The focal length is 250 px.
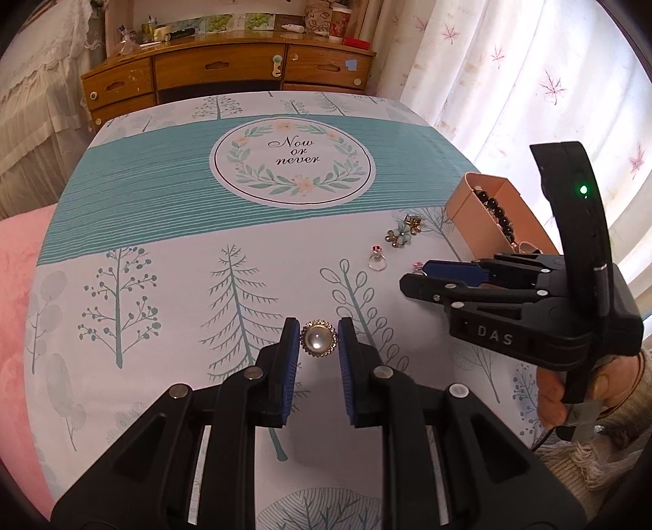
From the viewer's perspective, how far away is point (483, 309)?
109 millimetres

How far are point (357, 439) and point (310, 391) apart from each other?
46 millimetres

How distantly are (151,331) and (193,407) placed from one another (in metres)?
0.115

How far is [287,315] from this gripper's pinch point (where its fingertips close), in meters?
0.048

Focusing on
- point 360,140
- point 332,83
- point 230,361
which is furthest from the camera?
point 332,83

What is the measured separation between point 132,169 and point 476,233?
1.354ft

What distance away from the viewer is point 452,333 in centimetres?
11.7

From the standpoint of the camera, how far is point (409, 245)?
23.2 cm

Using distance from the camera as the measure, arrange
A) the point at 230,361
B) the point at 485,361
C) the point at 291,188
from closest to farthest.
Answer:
the point at 230,361 < the point at 485,361 < the point at 291,188

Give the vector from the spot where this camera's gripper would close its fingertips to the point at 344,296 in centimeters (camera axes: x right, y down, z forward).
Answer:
(1.9, -0.5, 5.8)

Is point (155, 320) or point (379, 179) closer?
point (155, 320)

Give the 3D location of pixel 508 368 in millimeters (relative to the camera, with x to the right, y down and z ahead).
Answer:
(179, 106, 169)

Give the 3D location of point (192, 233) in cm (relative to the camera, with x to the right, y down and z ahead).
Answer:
(-11.0, -2.0, 19.7)

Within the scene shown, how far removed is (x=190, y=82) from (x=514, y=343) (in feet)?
3.511

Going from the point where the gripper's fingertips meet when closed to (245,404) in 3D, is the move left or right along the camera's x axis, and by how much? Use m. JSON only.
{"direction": "left", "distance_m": 0.022}

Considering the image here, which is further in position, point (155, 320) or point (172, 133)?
point (172, 133)

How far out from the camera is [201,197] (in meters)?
0.223

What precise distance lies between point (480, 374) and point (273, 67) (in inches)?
40.21

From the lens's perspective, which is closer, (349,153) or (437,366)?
(437,366)

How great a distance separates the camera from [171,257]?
0.593ft

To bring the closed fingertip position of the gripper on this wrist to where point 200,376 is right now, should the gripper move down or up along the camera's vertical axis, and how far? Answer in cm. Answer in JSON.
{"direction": "down", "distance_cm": 4.3}

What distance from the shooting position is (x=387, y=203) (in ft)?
0.860

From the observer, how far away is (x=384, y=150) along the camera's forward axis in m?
0.332

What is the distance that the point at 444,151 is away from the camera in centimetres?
38.3

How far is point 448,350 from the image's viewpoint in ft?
0.573

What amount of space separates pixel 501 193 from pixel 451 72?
48.7 centimetres

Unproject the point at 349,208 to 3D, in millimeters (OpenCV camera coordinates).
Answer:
(31, -48, 246)
